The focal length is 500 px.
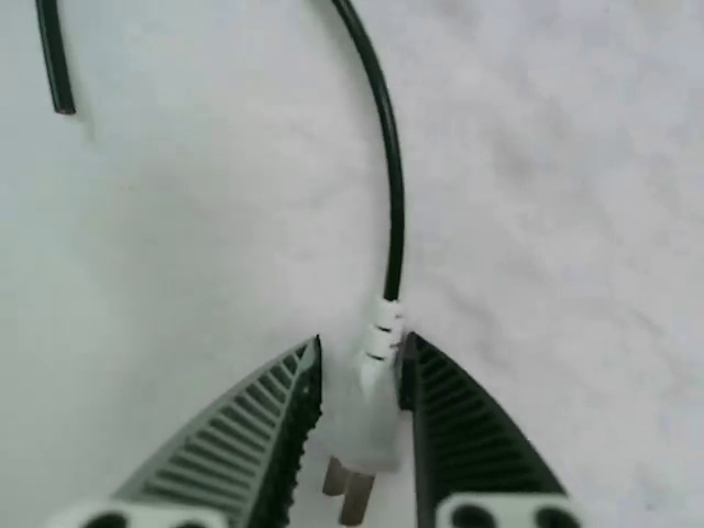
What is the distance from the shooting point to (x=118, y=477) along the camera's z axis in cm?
18.0

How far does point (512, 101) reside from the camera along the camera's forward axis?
0.357ft

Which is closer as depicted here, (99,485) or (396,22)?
(396,22)

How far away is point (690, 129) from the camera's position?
102mm

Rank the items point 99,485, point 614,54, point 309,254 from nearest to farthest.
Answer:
point 614,54 → point 309,254 → point 99,485

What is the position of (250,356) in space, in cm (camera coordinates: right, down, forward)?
(-3.1, 2.7, 14.8)

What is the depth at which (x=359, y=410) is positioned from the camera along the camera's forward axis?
124mm

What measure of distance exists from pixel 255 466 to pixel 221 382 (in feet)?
0.231

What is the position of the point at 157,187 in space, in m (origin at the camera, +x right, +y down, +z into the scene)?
(-0.057, -0.023, 0.144)

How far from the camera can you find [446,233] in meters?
0.121

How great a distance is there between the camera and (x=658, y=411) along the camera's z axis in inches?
4.63

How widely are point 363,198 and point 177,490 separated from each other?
0.248ft

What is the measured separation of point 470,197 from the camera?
4.61 inches

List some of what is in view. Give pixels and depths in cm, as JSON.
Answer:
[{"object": "white two-prong plug", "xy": [370, 411], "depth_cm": 12.3}]

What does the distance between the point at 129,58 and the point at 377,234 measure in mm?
84

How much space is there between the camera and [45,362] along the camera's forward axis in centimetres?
17.7

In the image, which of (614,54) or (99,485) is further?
(99,485)

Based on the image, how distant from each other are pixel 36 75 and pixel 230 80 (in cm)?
6.7
